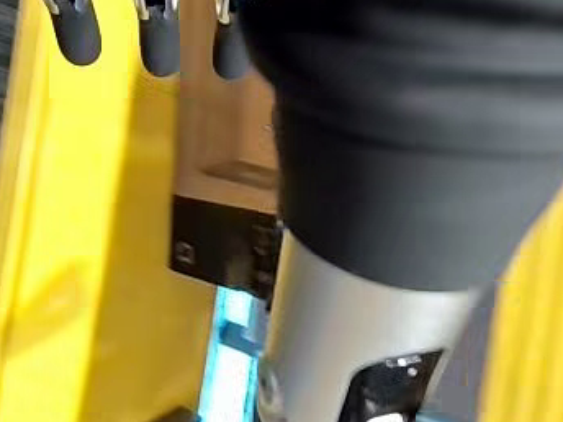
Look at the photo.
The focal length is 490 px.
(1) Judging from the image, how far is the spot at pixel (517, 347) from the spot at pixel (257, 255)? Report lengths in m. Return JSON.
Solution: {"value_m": 0.359}
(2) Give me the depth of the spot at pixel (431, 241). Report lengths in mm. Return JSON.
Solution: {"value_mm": 72}
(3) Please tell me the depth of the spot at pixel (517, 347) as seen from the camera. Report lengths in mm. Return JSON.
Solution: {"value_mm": 341}
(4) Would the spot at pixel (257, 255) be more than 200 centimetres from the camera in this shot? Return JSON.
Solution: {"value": false}
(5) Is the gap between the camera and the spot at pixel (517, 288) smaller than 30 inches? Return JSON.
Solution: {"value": true}
